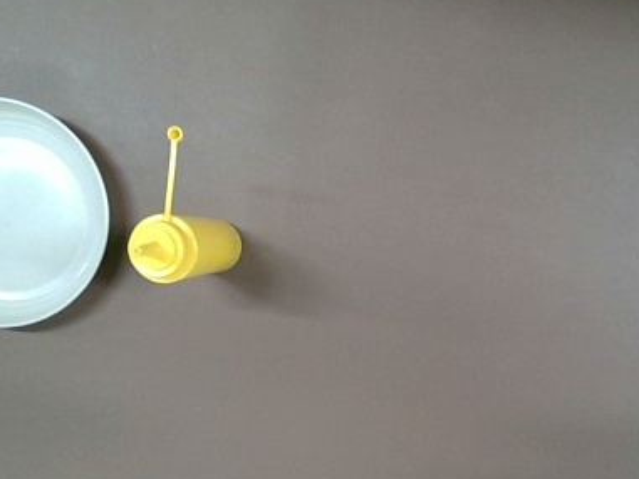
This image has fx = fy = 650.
Question: If I'm looking through this camera, how far away is pixel (529, 268)?
A. 14.6 cm
B. 56.4 cm
C. 28.7 cm
Answer: B

Question: What depth does the camera see pixel (534, 243) at?
A. 15.6 cm
B. 56.4 cm
C. 29.6 cm
Answer: B

Question: What is the depth value of pixel (552, 30)?
A. 39.1 cm
B. 56.4 cm
Answer: B

Question: What's the range from the camera to pixel (591, 29)?
A. 257.2 cm
B. 56.1 cm
C. 120.1 cm
Answer: B

